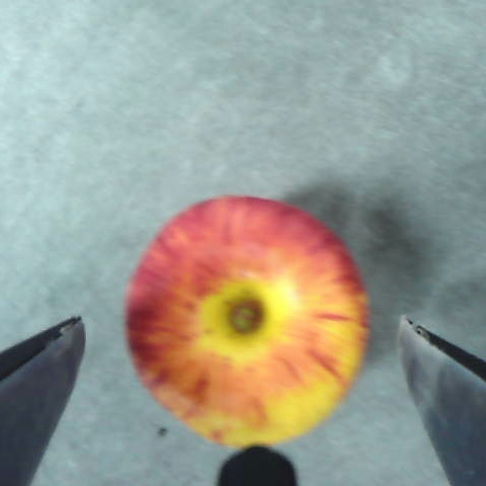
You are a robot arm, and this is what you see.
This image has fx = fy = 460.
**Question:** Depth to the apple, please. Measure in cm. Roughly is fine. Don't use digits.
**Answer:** Eleven centimetres

